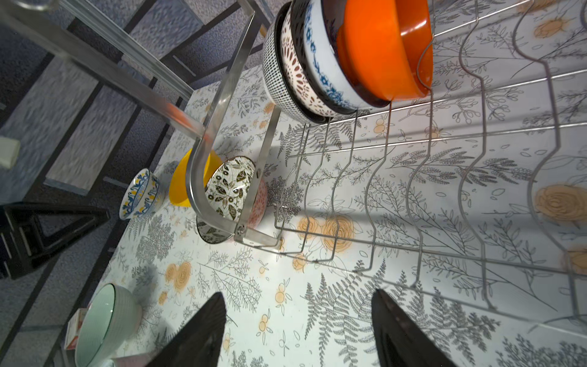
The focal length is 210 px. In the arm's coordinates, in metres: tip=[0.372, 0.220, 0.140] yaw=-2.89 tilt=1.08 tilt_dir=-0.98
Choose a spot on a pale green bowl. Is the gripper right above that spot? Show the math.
Pale green bowl: at (115, 312)
Going straight down, the gripper lands at: (370, 307)
Offset right in the image ≈ -0.384 m
Offset up in the image ≈ -0.010 m
Image right, in the arm's axes = (cos(yaw), sin(yaw)) = (cos(-2.89), sin(-2.89)) = (-0.969, -0.249)
Image up, in the arm's axes = (-sin(yaw), cos(yaw)) = (0.249, -0.969)
Move = offset right × image right + offset up × image up = -0.384 × (-0.969, -0.249) + (-0.010) × (0.249, -0.969) = (0.370, 0.105) m
New position = tip + move = (0.372, 0.220) + (0.370, 0.105) = (0.742, 0.325) m
Length of the move = √(0.370² + 0.105²) = 0.385 m
Lined up (within 0.02 m)? 0.385 ≥ 0.02, so no
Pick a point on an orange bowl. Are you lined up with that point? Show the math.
Orange bowl: at (382, 43)
Going straight down, the gripper lands at: (370, 307)
Offset right in the image ≈ 0.065 m
Offset up in the image ≈ 0.147 m
Image right, in the arm's axes = (cos(yaw), sin(yaw)) = (cos(-2.89), sin(-2.89)) = (-0.969, -0.249)
Image up, in the arm's axes = (-sin(yaw), cos(yaw)) = (0.249, -0.969)
Move = offset right × image right + offset up × image up = 0.065 × (-0.969, -0.249) + 0.147 × (0.249, -0.969) = (-0.026, -0.159) m
New position = tip + move = (0.372, 0.220) + (-0.026, -0.159) = (0.346, 0.061) m
Length of the move = √((-0.026)² + (-0.159)²) = 0.161 m
Lined up (within 0.02 m)? 0.161 ≥ 0.02, so no
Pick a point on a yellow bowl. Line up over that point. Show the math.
Yellow bowl: at (178, 193)
Going straight down, the gripper lands at: (370, 307)
Offset right in the image ≈ -0.298 m
Offset up in the image ≈ 0.164 m
Image right, in the arm's axes = (cos(yaw), sin(yaw)) = (cos(-2.89), sin(-2.89)) = (-0.969, -0.249)
Image up, in the arm's axes = (-sin(yaw), cos(yaw)) = (0.249, -0.969)
Move = offset right × image right + offset up × image up = -0.298 × (-0.969, -0.249) + 0.164 × (0.249, -0.969) = (0.330, -0.085) m
New position = tip + move = (0.372, 0.220) + (0.330, -0.085) = (0.702, 0.135) m
Length of the move = √(0.330² + (-0.085)²) = 0.341 m
Already lined up (within 0.02 m)? 0.341 ≥ 0.02, so no
